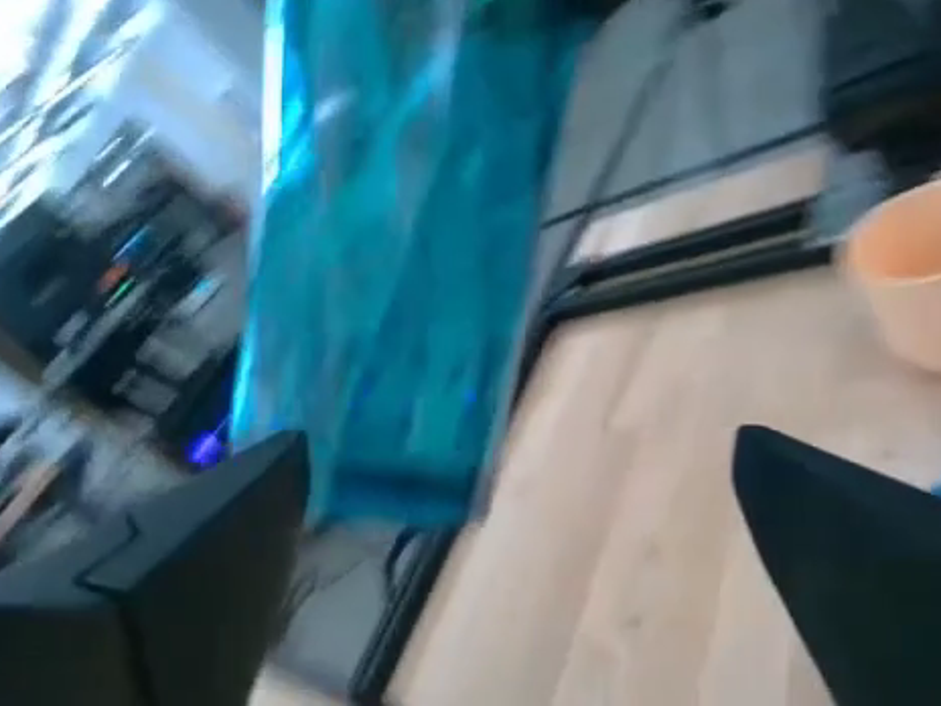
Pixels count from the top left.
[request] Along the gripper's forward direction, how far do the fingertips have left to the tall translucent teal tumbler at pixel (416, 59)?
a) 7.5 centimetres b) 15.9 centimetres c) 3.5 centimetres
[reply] a
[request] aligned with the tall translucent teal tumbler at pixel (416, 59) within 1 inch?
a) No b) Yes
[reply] a
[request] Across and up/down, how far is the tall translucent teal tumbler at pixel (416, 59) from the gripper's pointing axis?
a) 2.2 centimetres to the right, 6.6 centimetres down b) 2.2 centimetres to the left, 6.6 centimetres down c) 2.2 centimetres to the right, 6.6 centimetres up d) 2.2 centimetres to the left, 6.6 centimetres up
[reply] d
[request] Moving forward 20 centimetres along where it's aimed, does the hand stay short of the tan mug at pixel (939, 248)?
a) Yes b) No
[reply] a
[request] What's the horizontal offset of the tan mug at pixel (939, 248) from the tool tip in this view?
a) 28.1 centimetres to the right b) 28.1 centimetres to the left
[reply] a
